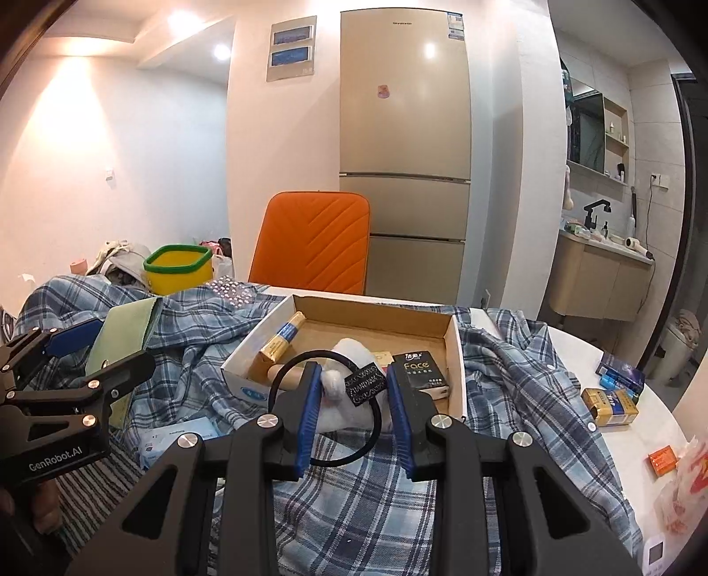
The range offset of point column 325, row 148 beyond point column 444, row 235 is 390 millimeters.
The camera sees point column 187, row 238 at a depth of 2717 millimeters.
In this image, the depth of point column 263, row 303 is roughly 456 millimeters.
The image puts point column 411, row 371 at a depth of 281 millimeters.
The distance from the camera to point column 131, row 315 is 139 millimeters.
The depth of point column 379, row 155 is 931 millimeters.
The estimated distance from point column 325, row 148 to point column 131, row 315 is 1546 millimeters.
